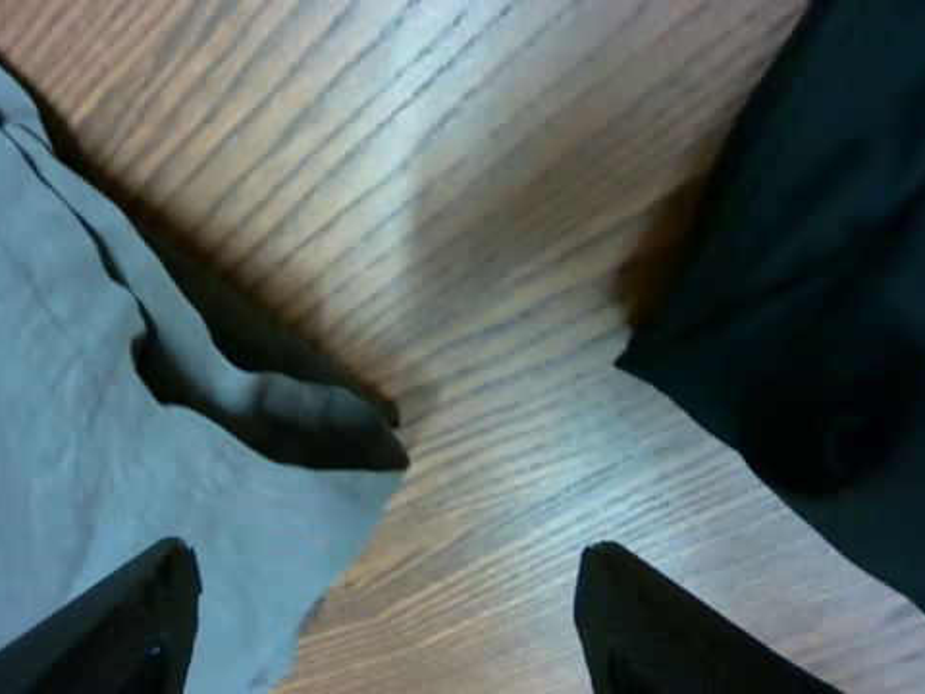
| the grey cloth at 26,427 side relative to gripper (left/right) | left |
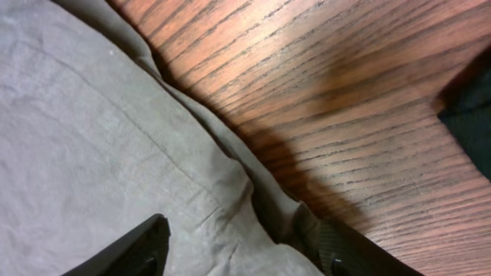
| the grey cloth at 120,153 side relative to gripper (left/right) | left |
